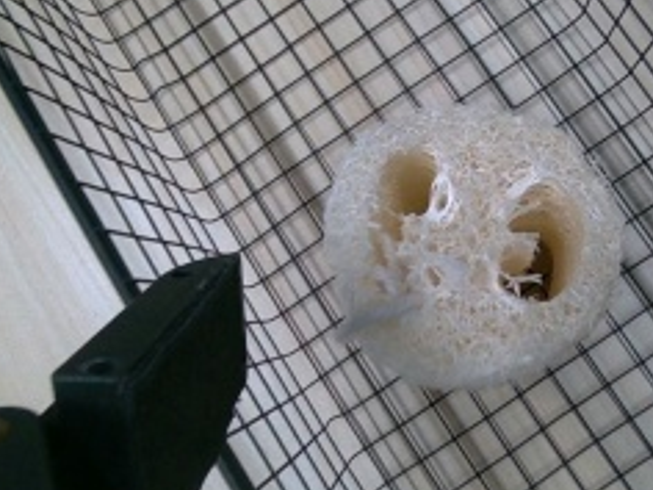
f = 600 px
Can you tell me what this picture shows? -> It shows a wire mesh basket on a light wooden surface, holding a cream-coloured loofah slice, with part of a black gripper at the lower left.
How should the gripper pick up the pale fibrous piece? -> Gently, by its outer sides
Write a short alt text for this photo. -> A pale, fibrous round piece with holes through it sits in a black wire basket near a dark gripper.
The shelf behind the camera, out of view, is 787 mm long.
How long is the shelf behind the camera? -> 787 mm
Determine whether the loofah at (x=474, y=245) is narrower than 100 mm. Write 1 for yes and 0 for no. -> 1
